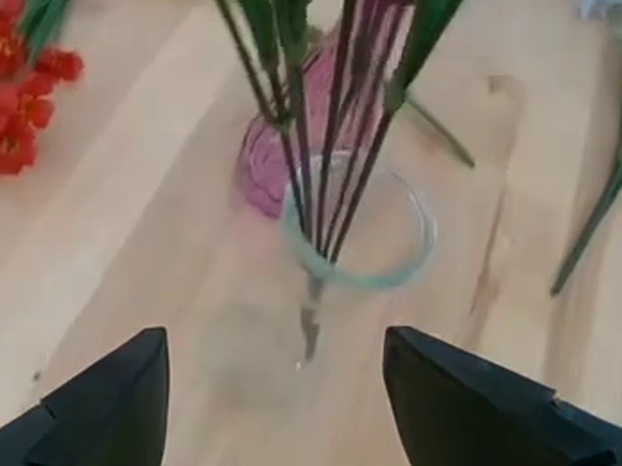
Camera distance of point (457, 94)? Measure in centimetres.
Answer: Roughly 43.2 cm.
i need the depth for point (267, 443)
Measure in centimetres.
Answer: Roughly 27.4 cm.
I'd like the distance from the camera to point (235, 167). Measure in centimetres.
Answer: Roughly 34.5 cm.
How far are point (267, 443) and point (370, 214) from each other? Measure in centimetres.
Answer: Roughly 15.0 cm.
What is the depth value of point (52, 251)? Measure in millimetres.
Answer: Roughly 285 mm.
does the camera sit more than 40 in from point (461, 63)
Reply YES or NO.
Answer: NO.
